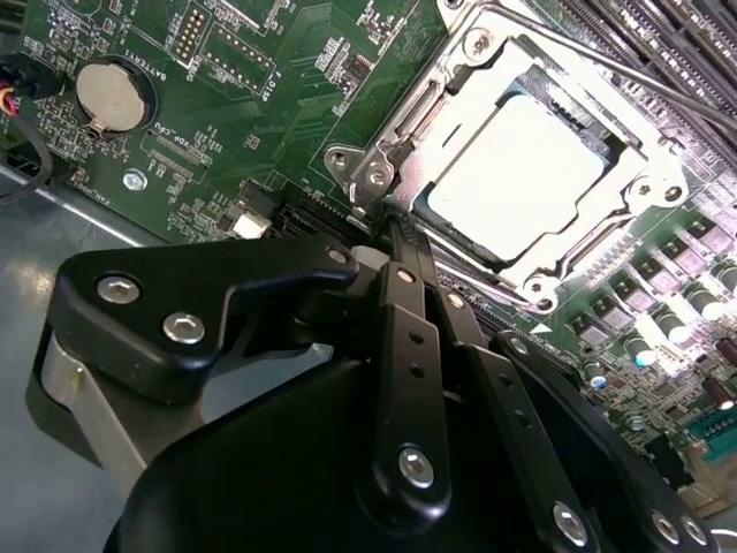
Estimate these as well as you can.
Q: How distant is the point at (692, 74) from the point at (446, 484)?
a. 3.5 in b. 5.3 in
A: b. 5.3 in
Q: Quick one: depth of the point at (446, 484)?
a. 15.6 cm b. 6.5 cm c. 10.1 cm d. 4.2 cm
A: b. 6.5 cm
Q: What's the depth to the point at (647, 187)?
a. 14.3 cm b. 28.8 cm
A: a. 14.3 cm
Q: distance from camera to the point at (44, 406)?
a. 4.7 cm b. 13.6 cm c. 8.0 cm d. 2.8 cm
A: c. 8.0 cm
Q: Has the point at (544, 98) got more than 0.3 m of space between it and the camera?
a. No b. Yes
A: a. No
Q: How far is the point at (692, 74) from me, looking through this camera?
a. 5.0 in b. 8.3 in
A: a. 5.0 in
